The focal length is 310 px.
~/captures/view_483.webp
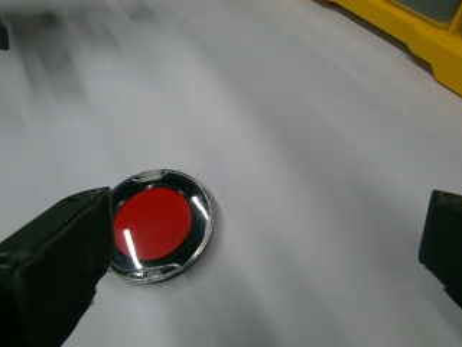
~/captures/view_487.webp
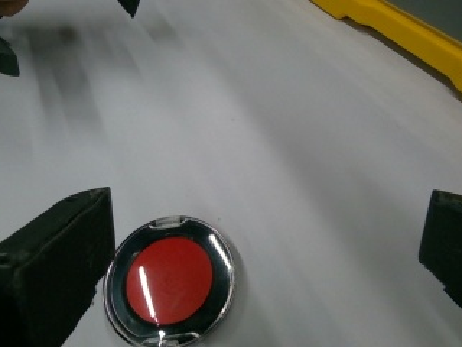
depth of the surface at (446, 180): 169mm
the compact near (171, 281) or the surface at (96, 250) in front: the surface at (96, 250)
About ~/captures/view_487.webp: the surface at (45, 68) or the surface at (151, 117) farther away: the surface at (45, 68)
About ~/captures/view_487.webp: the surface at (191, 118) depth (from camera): 212mm
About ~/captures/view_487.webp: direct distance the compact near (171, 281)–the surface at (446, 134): 180mm
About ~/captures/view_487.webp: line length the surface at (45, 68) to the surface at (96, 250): 244mm
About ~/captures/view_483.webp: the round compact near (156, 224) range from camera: 157mm
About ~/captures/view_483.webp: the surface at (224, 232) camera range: 160mm
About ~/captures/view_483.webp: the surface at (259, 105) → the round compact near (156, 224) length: 104mm
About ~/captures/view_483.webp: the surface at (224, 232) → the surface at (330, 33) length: 186mm
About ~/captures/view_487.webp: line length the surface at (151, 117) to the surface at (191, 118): 29mm
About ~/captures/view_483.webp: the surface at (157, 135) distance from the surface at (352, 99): 130mm
